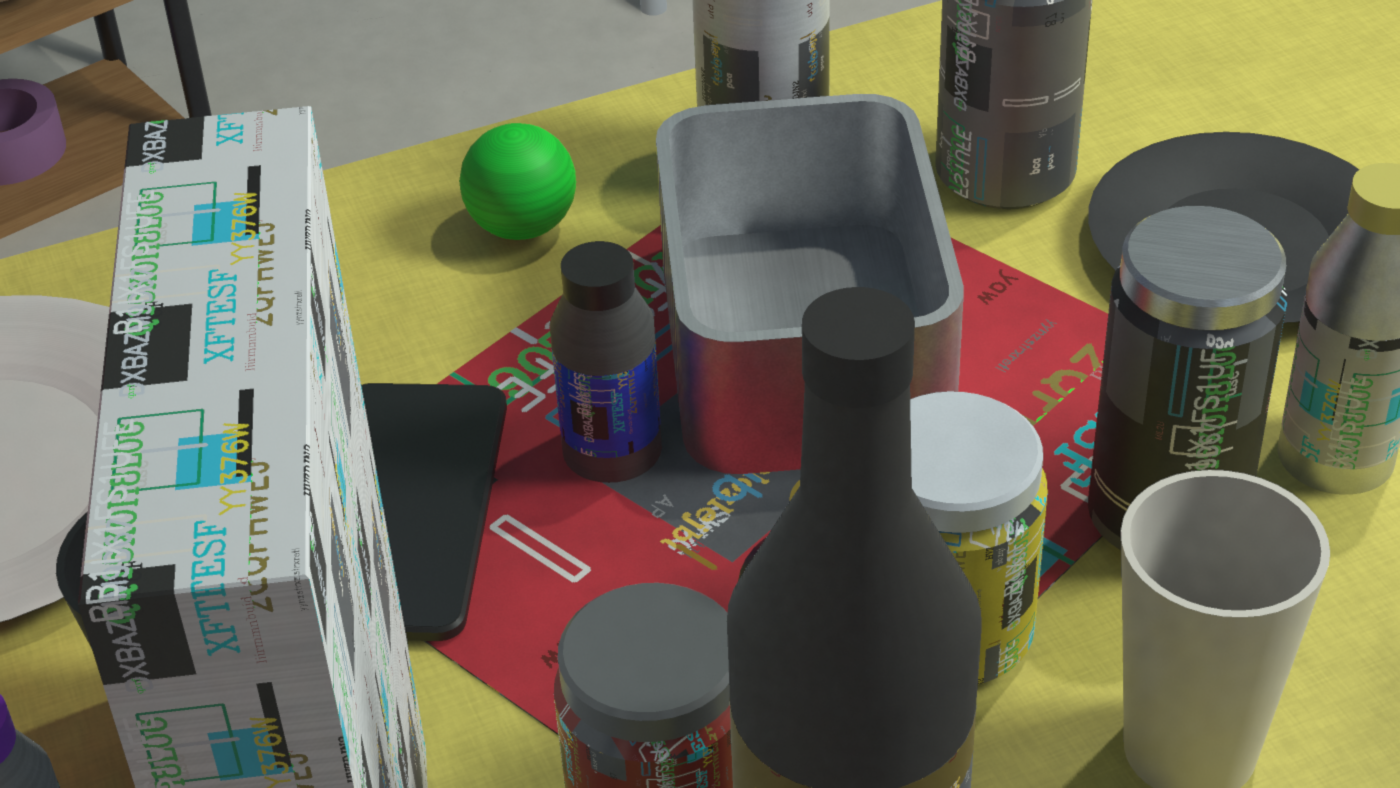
Q: distance between the ball @ [517, 181] and the bottle @ [605, 366]?
170 millimetres
How far is the bottle @ [605, 366] from where the picture was taken?
953 millimetres
Can you tell how far the box @ [240, 480] is from the camera?
569 millimetres
